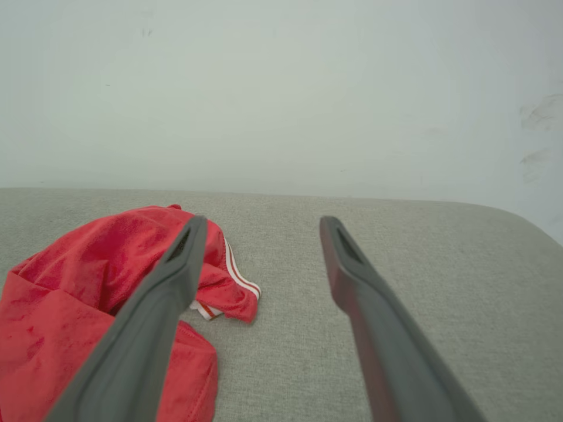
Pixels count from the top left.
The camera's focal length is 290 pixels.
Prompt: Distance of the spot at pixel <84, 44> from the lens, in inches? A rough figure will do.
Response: Roughly 20 in from the viewpoint.

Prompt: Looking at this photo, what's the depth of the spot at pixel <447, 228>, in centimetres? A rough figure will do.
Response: The camera is 40 cm from the spot at pixel <447, 228>.

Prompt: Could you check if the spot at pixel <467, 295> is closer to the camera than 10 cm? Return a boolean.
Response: False

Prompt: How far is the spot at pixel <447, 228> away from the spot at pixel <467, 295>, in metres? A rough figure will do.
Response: Around 0.12 m.

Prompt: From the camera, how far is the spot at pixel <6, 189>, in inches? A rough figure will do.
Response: That's 20 in.

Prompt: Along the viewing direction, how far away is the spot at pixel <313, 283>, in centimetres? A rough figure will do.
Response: 29 cm from the camera.

